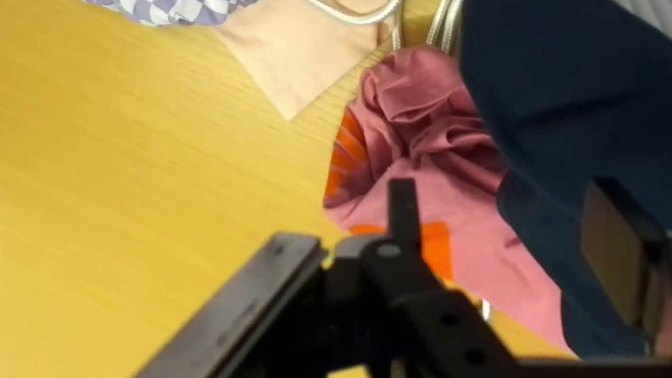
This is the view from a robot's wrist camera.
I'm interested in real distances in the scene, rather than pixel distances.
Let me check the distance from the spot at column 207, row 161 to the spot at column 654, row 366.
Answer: Approximately 16.5 inches.
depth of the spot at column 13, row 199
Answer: Around 22.9 inches.
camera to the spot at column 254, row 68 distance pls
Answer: 16.7 inches, roughly.
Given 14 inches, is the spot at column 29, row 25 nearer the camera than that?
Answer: no
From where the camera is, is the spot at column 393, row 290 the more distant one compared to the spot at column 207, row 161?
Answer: no
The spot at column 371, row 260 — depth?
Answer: The depth is 4.7 inches.
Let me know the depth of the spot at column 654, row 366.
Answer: About 3.5 inches from the camera.
